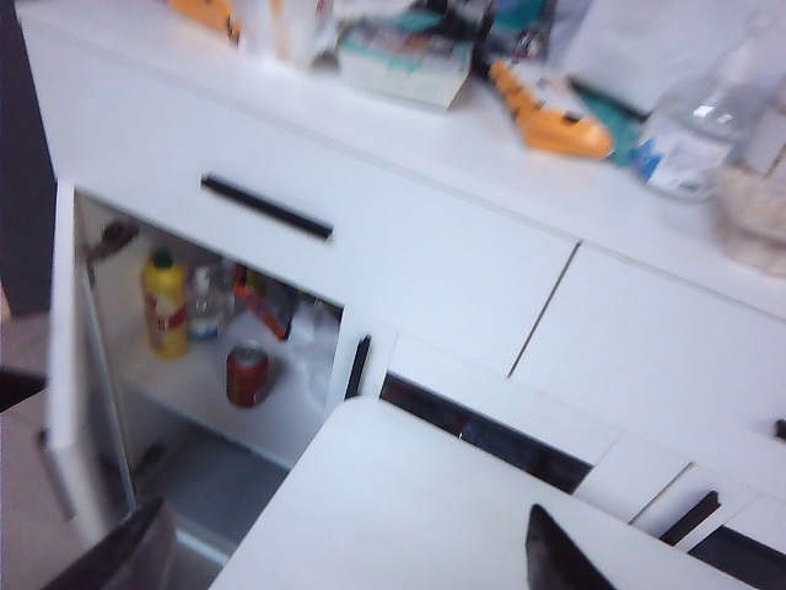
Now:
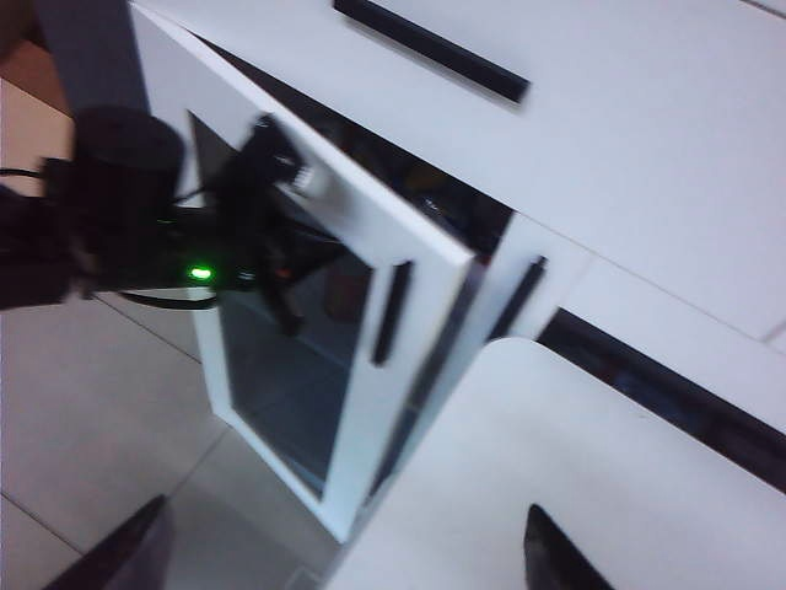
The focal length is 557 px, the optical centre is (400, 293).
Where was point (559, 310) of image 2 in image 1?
[387, 371]
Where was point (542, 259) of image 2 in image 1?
[367, 336]
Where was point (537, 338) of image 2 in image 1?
[380, 396]
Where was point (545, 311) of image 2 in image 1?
[380, 374]
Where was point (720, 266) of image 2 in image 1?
[467, 330]
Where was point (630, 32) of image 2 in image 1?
[377, 198]
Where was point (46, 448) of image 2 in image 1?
out of view
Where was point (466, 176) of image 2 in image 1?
[307, 284]
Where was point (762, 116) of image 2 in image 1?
[454, 241]
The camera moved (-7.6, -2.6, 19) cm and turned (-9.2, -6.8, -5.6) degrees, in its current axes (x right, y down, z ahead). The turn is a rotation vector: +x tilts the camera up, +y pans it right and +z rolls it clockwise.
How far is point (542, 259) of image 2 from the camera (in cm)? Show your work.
In image 1: (367, 336)
Lens distortion: small
Without the rotation = (367, 336) rotated by (9.2, 6.8, 5.6) degrees = (434, 246)
Parallax in x = 434 - 542 = -108 px
Pixels from centre = 434 - 400 = 34 px
Depth = (focal length * move right - pixels from centre * move ahead) / parallax = (557 * (-7.6) - 34 * 19) / (-108) = (-4233.2 - 646) / (-108) = -4879.2 / (-108) = 45.2 cm
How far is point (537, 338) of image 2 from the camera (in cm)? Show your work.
In image 1: (380, 396)
Lens distortion: small
Without the rotation = (380, 396) rotated by (9.2, 6.8, 5.6) degrees = (441, 306)
Parallax in x = 441 - 537 = -96 px
Pixels from centre = 441 - 400 = 41 px
Depth = (focal length * move right - pixels from centre * move ahead) / parallax = (557 * (-7.6) - 41 * 19) / (-96) = (-4233.2 - 779) / (-96) = -5012.2 / (-96) = 52.2 cm
